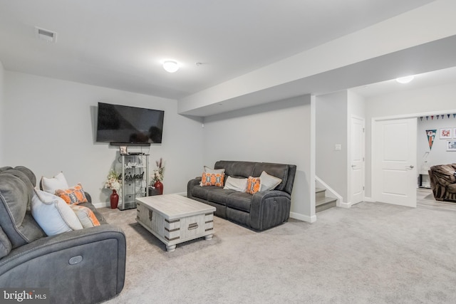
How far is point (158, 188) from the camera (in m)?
5.08
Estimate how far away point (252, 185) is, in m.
3.79
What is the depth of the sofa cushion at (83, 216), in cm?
193.2
